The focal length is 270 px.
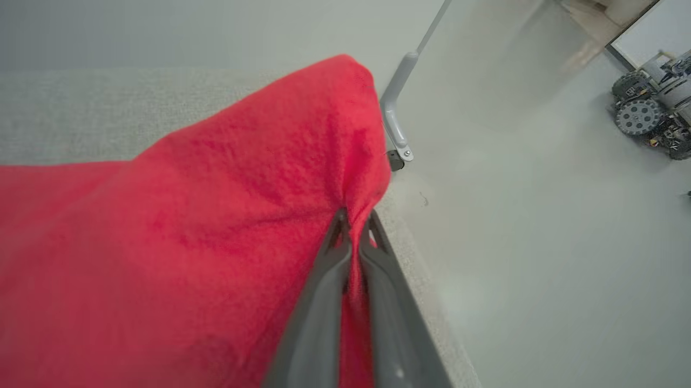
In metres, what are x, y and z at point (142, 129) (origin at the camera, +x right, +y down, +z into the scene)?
(-0.149, -0.047, 0.193)

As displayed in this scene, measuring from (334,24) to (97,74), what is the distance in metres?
0.42

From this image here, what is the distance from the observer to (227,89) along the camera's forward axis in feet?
0.80

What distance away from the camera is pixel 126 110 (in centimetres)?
19.8

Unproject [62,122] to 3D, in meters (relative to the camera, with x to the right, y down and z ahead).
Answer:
(-0.197, -0.050, 0.176)

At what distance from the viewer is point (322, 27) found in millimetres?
506

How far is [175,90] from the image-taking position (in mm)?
225

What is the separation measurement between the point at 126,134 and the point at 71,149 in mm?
32

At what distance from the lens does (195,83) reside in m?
0.24

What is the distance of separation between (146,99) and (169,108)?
0.064ft

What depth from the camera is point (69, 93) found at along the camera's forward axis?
191 millimetres

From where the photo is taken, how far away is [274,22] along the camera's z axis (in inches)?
18.30

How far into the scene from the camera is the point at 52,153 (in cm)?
16.2
